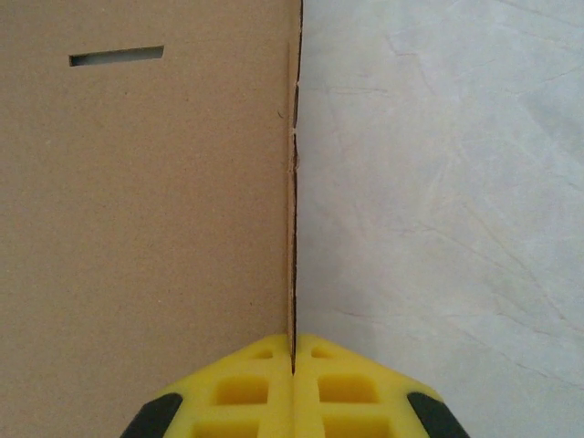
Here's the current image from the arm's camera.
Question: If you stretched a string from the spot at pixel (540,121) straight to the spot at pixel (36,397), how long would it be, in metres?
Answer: 0.217 m

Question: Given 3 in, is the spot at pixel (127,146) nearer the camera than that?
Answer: no

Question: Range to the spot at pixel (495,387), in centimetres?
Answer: 13.1 cm

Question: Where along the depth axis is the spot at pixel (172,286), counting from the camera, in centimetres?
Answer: 12.7 cm

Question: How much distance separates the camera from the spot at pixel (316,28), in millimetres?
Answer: 145 mm

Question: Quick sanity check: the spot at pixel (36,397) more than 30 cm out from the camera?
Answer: no

